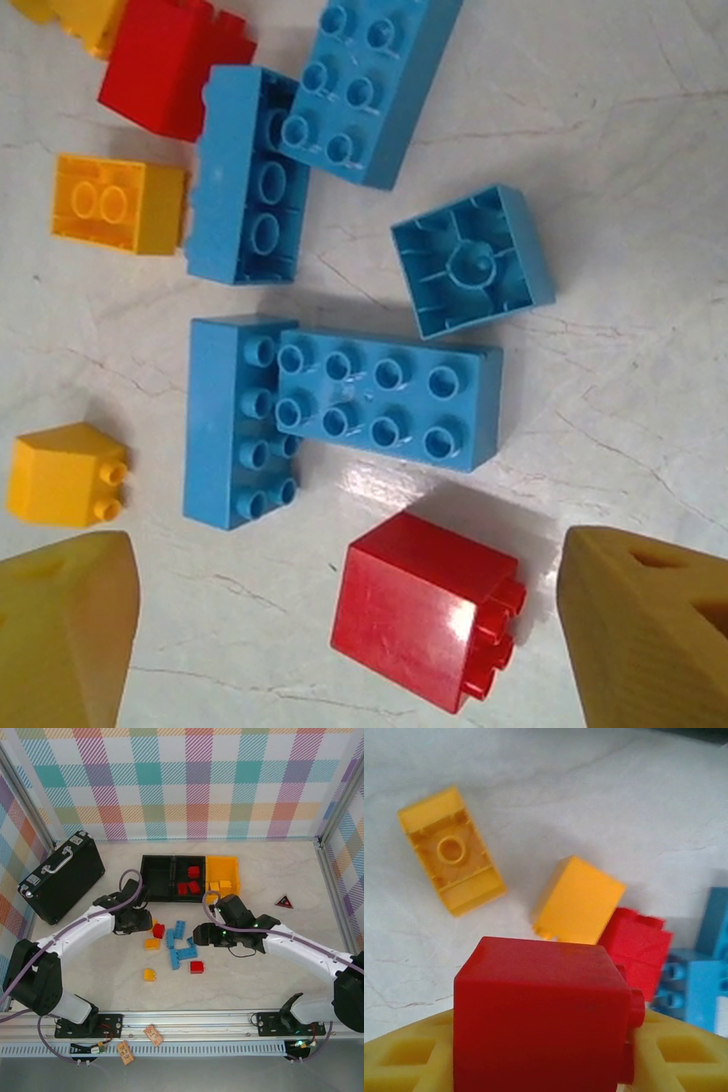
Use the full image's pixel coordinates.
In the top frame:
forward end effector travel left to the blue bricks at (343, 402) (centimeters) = 10.0
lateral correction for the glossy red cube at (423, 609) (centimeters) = 2.1 to the right
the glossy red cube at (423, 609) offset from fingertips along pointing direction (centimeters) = 5.6
